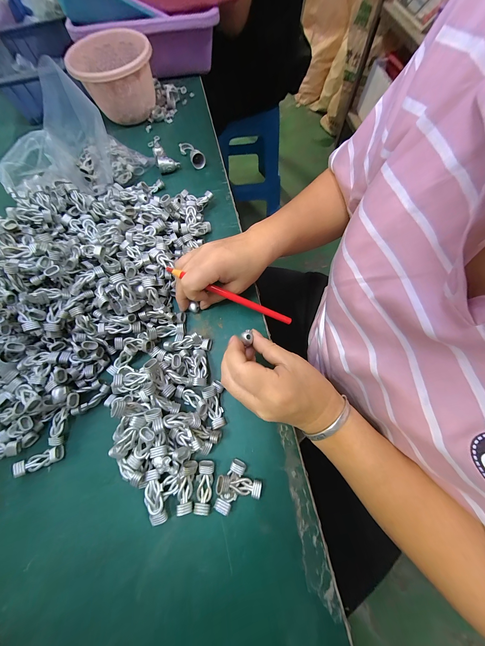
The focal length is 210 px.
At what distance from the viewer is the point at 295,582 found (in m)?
0.194

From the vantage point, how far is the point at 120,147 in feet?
1.247

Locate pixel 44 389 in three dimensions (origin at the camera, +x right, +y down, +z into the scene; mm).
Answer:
(-218, 74, 236)

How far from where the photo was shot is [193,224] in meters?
0.321

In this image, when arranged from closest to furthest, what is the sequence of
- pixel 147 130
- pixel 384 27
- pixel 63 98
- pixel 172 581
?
pixel 172 581 < pixel 63 98 < pixel 147 130 < pixel 384 27

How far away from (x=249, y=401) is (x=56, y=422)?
0.221m

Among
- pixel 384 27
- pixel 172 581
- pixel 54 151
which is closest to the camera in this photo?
pixel 172 581

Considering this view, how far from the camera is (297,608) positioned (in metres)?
0.188

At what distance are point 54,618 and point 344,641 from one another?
248 mm

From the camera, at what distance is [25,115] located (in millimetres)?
466

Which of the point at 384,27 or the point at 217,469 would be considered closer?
the point at 217,469

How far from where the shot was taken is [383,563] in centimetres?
31.3

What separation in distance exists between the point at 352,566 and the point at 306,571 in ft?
0.687

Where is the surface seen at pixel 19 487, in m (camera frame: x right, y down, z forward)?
(-0.230, 0.171, 0.221)

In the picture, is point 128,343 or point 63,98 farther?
point 63,98

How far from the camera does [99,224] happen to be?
1.024ft

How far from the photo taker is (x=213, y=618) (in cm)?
19.1

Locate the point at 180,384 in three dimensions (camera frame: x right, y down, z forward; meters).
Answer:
(-0.072, 0.071, 0.248)

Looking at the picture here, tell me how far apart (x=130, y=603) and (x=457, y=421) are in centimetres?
30.7

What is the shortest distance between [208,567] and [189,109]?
2.401 feet

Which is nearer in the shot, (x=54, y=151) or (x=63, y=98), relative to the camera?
(x=63, y=98)

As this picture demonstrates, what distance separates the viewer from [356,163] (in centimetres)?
24.1

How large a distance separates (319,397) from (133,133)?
59.4cm
